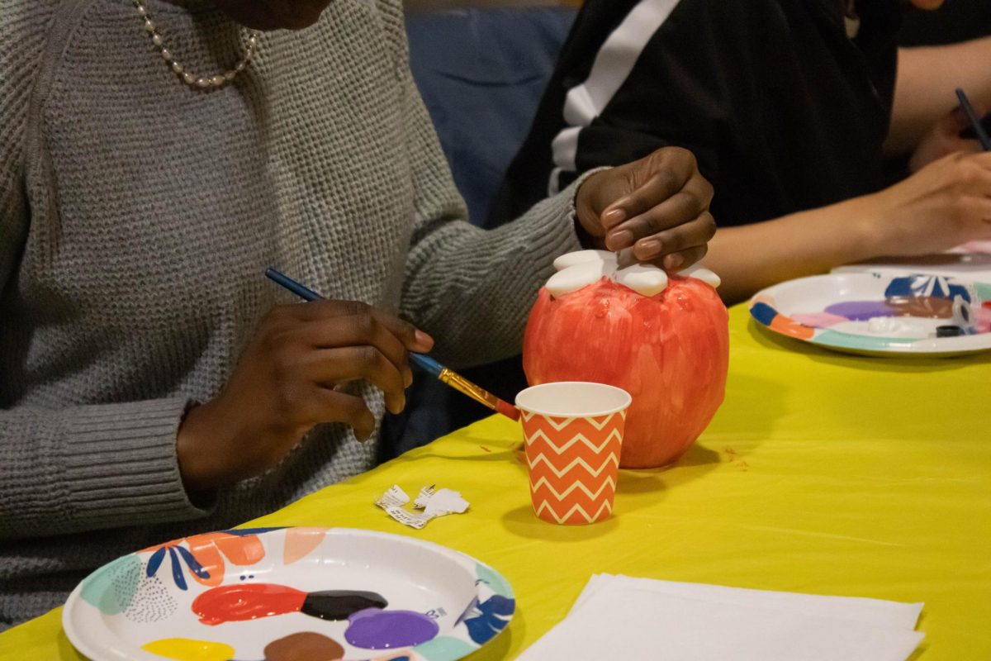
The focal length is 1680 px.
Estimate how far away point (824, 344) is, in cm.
126.7
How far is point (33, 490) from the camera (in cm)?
105.6
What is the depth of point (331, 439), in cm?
126.8
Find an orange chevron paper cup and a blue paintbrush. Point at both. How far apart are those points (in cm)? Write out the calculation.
Orange chevron paper cup: at (573, 448), depth: about 96.3 cm
Blue paintbrush: at (413, 357), depth: about 109.0 cm
Offset across the image: about 11.0 cm
Depth offset = 109.0 - 96.3 = 12.7 cm
Straight-line distance = sqrt(offset across the image^2 + depth offset^2) = sqrt(11.0^2 + 12.7^2) = 16.8 cm
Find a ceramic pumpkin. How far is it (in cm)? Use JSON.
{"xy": [634, 346], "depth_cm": 102.6}
